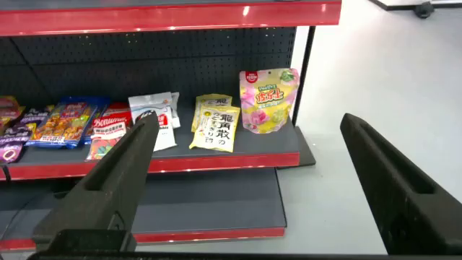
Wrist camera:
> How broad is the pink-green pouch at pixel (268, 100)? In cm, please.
Close to 16.6 cm.
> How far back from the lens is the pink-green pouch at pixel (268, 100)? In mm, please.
I'd say 706 mm.
